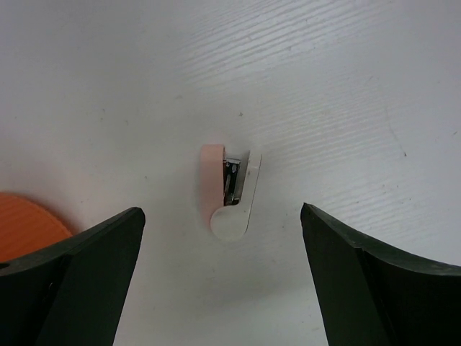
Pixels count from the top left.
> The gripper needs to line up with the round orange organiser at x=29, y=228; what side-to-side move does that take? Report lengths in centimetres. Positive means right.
-13.0
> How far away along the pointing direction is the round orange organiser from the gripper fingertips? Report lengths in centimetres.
1.3
